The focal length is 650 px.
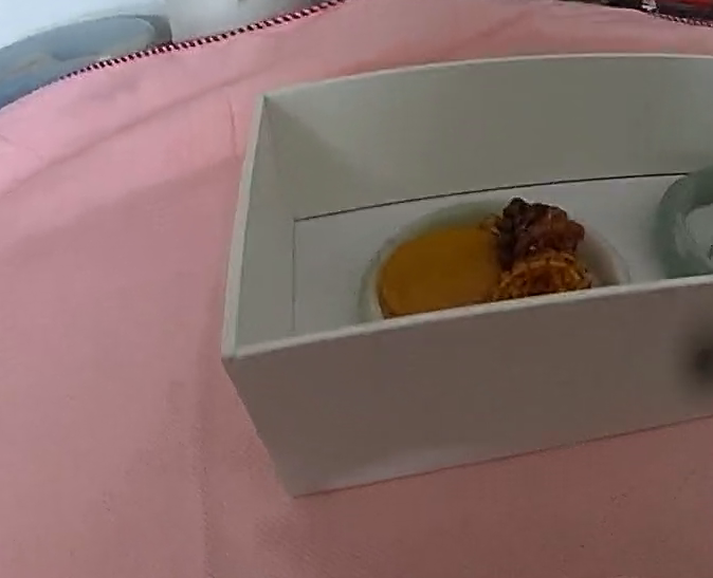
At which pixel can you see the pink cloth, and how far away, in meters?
(14, 445), 0.164 meters

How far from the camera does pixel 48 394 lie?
6.85 inches

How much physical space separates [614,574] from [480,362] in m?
0.050

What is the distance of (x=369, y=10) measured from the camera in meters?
0.237

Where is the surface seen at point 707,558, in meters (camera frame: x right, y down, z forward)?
(0.068, 0.053, 0.107)

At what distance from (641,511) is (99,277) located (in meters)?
0.176

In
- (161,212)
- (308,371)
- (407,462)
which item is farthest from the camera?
(161,212)

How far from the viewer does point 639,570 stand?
10.9 cm

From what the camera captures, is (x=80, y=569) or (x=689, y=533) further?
(x=80, y=569)

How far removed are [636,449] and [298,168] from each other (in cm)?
11.9

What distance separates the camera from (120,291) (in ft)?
0.650

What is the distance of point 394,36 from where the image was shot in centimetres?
23.5

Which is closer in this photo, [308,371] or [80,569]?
[308,371]

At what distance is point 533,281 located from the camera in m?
0.149

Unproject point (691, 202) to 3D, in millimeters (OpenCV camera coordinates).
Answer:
(96, -29, 174)

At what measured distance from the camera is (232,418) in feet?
0.506

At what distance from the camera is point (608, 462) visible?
0.127m
